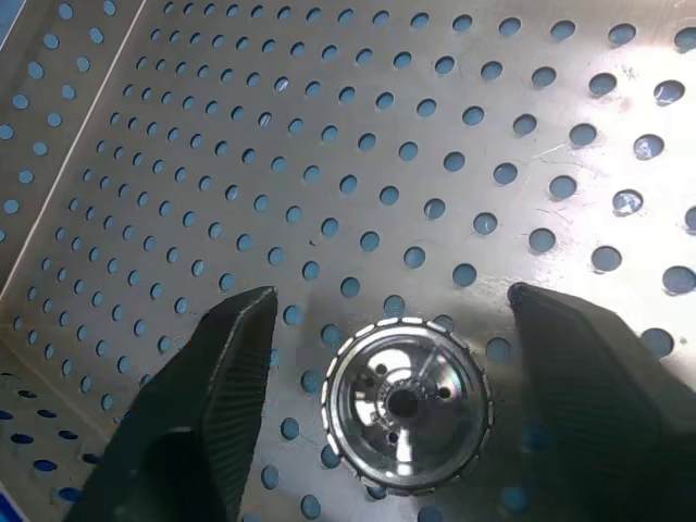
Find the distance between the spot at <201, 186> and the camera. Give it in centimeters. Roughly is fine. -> 16cm
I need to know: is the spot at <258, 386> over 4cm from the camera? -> yep
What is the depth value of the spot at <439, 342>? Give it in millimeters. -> 91mm
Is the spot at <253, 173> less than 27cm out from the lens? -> yep
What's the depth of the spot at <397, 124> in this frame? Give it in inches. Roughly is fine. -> 5in
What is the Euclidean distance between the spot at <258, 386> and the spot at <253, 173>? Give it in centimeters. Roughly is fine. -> 8cm
